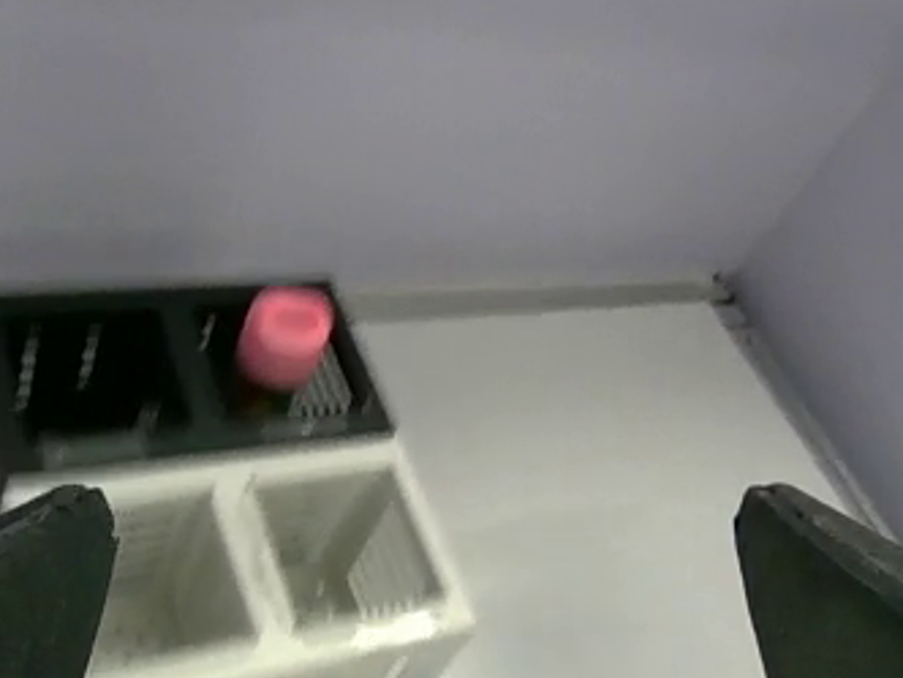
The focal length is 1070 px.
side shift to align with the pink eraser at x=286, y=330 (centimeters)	left 8
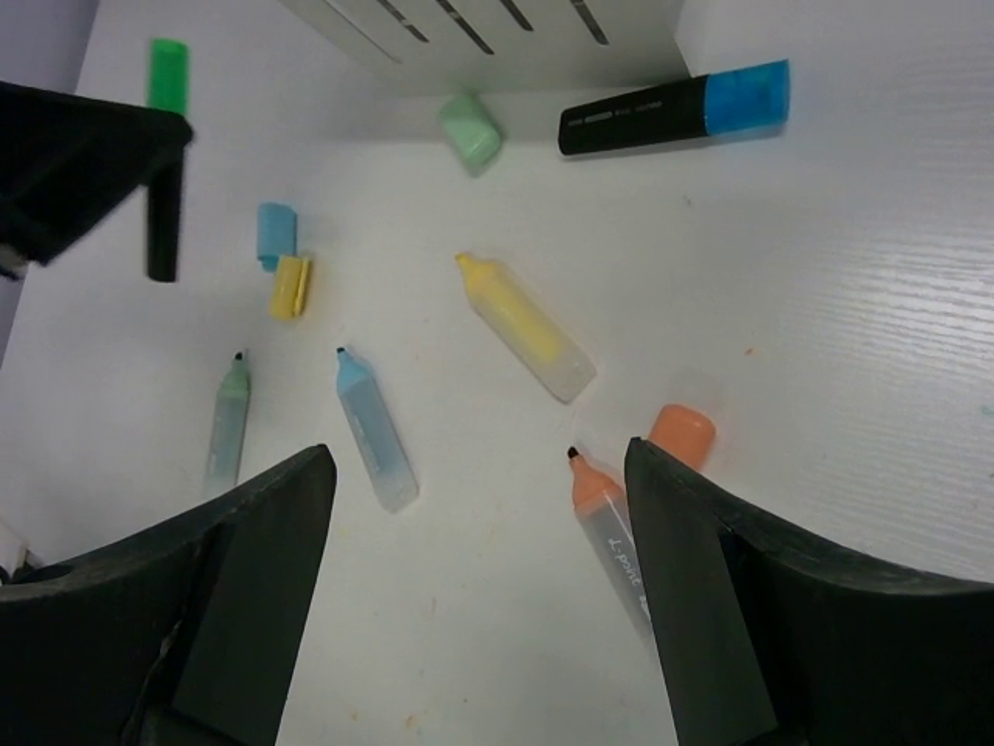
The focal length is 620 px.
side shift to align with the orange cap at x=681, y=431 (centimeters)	right 8
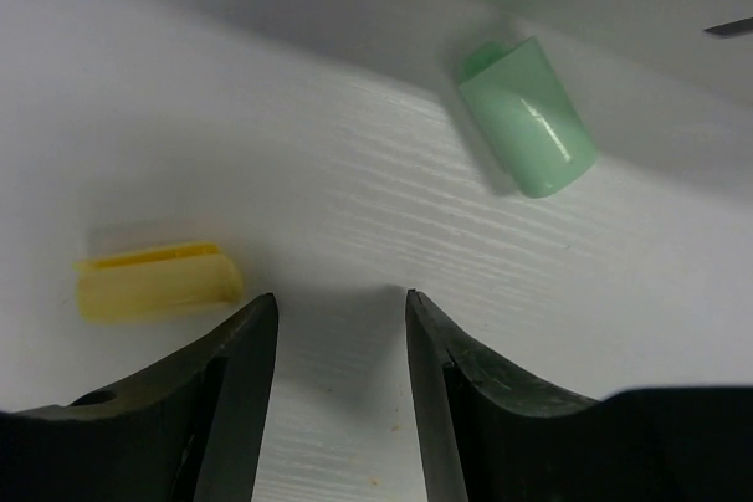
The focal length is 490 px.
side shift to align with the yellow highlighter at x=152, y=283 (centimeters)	left 5
